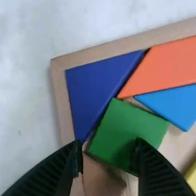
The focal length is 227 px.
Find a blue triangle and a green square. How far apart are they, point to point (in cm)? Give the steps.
Blue triangle: at (96, 83), depth ~ 15.2 cm
Green square: at (127, 131), depth ~ 14.4 cm
Offset across the image ~ 3.8 cm
Depth offset = 15.2 - 14.4 = 0.8 cm
Distance = sqrt(offset across the image**2 + depth offset**2) = sqrt(3.8**2 + 0.8**2) = 3.9 cm
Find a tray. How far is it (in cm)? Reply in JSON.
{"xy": [58, 98], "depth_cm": 15.8}
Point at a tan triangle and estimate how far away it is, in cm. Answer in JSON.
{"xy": [101, 192], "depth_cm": 15.0}
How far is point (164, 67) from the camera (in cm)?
14.2
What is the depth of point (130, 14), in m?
0.154
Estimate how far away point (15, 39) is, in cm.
17.2
